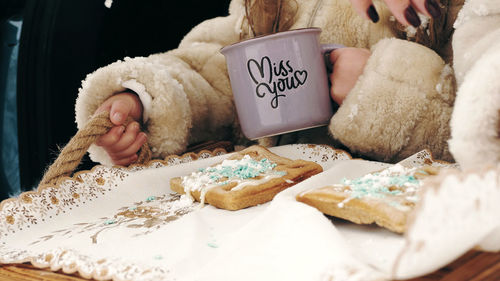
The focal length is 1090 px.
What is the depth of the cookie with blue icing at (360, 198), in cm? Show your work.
Endpoints: (296, 196), (419, 199)
Real span ≈ 8.9 cm
Span in the image = √((419 − 296)² + (199 − 196)²) = 123 px
Distance from the camera = focal length × real span / span in the image = 1090 × 8.9 / 123 = 78.9 cm
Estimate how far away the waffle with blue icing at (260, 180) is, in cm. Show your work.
Endpoints: (170, 186), (322, 168)
Real span ≈ 12.7 cm
Span in the image = √((322 − 170)² + (186 − 168)²) = 153 px
Distance from the camera = focal length × real span / span in the image = 1090 × 12.7 / 153 = 90.5 cm
